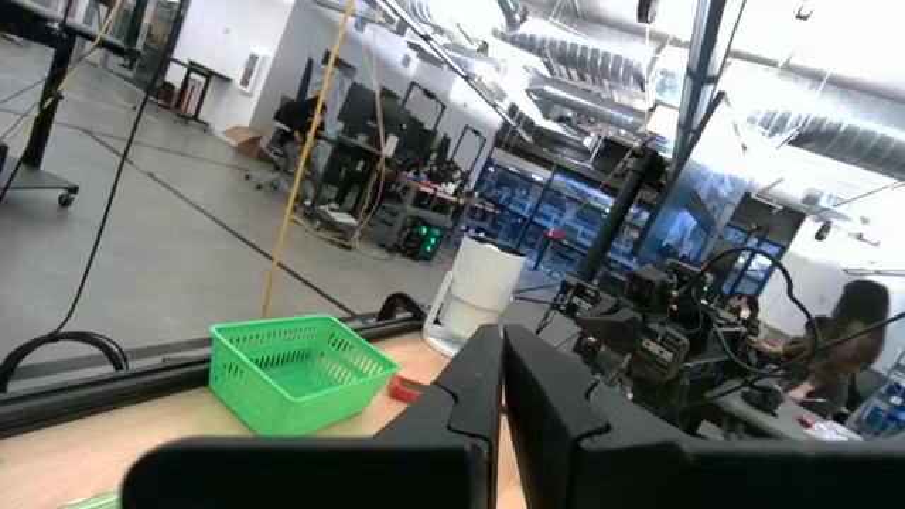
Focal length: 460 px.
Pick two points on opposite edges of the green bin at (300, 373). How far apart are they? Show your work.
Real size: about 17.0 cm
Opposite edges: (209, 383), (398, 367)
Size in the image = sqrt((398 - 209)^2 + (383 - 367)^2) = 190 px
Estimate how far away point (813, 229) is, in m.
3.778
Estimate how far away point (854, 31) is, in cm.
270.2
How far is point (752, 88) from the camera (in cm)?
328.8
